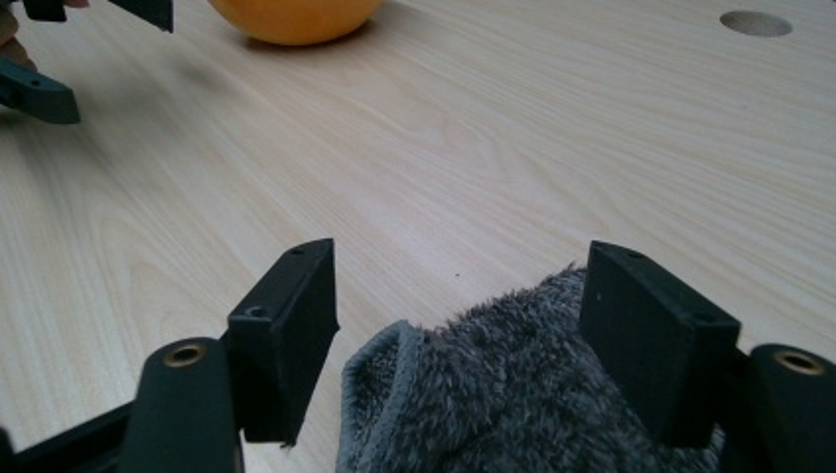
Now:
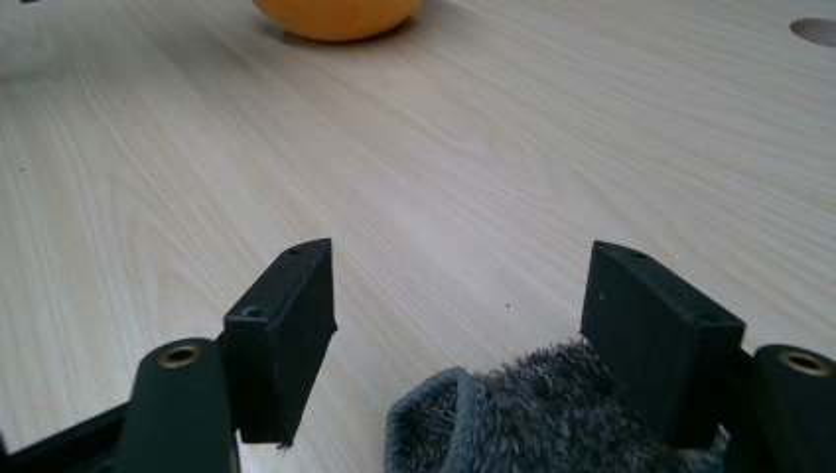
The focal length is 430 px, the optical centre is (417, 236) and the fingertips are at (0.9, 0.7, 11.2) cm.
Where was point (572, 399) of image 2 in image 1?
[507, 346]
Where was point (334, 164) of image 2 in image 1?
[297, 157]
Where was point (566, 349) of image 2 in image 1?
[500, 302]
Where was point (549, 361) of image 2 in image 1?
[485, 313]
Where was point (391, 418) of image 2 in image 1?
[346, 373]
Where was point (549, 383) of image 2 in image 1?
[485, 332]
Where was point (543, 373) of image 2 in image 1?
[480, 324]
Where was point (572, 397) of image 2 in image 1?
[507, 344]
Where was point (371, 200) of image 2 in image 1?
[332, 188]
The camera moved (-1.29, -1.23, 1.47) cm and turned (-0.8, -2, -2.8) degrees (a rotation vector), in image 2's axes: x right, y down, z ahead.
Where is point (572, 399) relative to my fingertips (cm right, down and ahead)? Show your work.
Match in image 1: (507, 346)
Lens distortion: small
Without the rotation = (507, 346) rotated by (0.8, 2, 2.8) degrees = (517, 345)
Shift in x = 517 − 572 = -55 px
Pixels from centre = 517 − 417 = 100 px
Depth = (focal length × move right − pixels from centre × move ahead) ÷ shift = (430 × (-1.29) − 100 × 1.47) ÷ (-55) = (-554.7 − 147) ÷ (-55) = -701.7 ÷ (-55) = 12.8 cm
Right of the camera = (x − centre x) × depth ÷ focal length = (572 − 417) × 12.8 ÷ 430 = 4.6 cm
Down from the camera = (y − centre y) × depth ÷ focal length = (399 − 236) × 12.8 ÷ 430 = 4.9 cm
From the fingertips = (right, down, depth) − fingertips = (4.6, 4.9, 12.8) − (0.9, 0.7, 11.2) = (3.7, 4.2, 1.6) cm
Would closing now pinch that exact spot? no
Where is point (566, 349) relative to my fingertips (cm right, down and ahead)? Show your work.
Match in image 1: (500, 302)
Lens distortion: small
Without the rotation = (500, 302) rotated by (0.8, 2, 2.8) degrees = (512, 301)
Shift in x = 512 − 566 = -54 px
Pixels from centre = 512 − 417 = 95 px
Depth = (focal length × move right − pixels from centre × move ahead) ÷ shift = (430 × (-1.29) − 95 × 1.47) ÷ (-54) = (-554.7 − 139.65) ÷ (-54) = -694.35 ÷ (-54) = 12.9 cm
Right of the camera = (x − centre x) × depth ÷ focal length = (566 − 417) × 12.9 ÷ 430 = 4.5 cm
Down from the camera = (y − centre y) × depth ÷ focal length = (349 − 236) × 12.9 ÷ 430 = 3.4 cm
From the fingertips = (right, down, depth) − fingertips = (4.5, 3.4, 12.9) − (0.9, 0.7, 11.2) = (3.6, 2.7, 1.7) cm
Would closing now pinch that exact spot? no
